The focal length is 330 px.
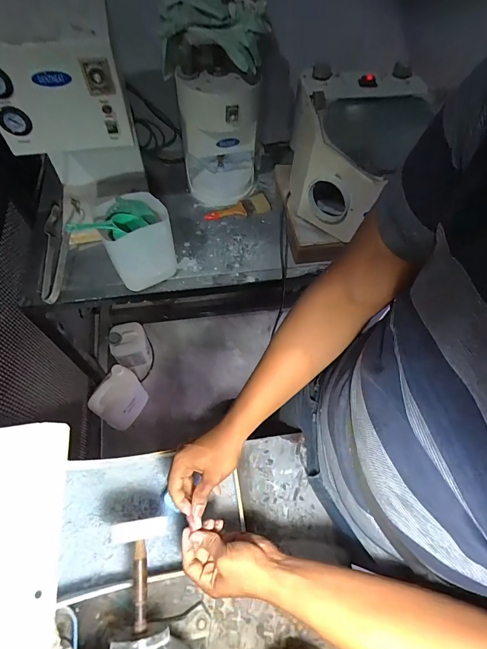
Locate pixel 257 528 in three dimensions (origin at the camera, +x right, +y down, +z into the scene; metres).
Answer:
(0.025, 0.361, 0.586)

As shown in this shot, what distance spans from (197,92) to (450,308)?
0.758 meters

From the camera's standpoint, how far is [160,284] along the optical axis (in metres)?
0.836

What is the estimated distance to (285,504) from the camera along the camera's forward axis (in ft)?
2.000

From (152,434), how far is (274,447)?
79.7 centimetres

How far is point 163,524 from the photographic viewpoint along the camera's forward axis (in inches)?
18.42

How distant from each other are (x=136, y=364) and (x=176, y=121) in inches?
36.22

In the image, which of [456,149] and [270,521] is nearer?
[456,149]

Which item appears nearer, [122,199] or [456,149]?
[456,149]

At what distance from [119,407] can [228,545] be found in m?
0.889

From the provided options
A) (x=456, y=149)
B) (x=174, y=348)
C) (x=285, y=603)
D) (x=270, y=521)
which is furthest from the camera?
(x=174, y=348)

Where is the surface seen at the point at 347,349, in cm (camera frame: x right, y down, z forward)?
(14.6, 3.5, 46.5)

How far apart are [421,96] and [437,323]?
0.704 metres

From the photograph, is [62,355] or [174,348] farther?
[174,348]

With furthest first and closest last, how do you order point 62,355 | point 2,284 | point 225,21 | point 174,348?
point 174,348 > point 62,355 > point 2,284 > point 225,21

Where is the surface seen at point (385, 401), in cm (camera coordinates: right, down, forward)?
(14.4, 7.8, 33.6)

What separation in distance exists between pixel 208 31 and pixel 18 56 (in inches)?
13.92

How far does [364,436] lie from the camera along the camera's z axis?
36.4 centimetres

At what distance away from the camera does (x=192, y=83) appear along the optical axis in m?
0.738

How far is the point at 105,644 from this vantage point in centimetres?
48.6

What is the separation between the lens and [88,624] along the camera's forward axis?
1.672 feet

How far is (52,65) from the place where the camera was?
545 millimetres

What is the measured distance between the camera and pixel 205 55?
73.0 centimetres
